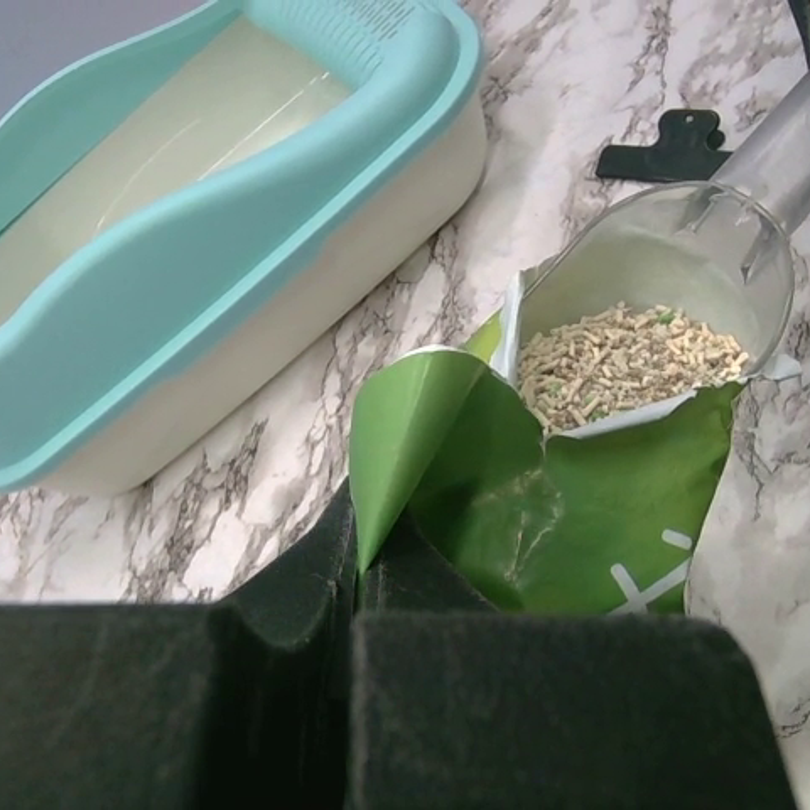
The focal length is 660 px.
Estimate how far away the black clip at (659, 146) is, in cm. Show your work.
True size ≈ 7.3 cm
Opposite edges: (601, 152), (723, 141)
Apparent size = √((723 - 601)² + (152 - 141)²) = 122 px
Depth = focal length × true size / apparent size = 660 × 7.3 / 122 = 39.5 cm
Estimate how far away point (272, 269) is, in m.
0.395
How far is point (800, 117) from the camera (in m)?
0.170
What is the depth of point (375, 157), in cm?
39.5
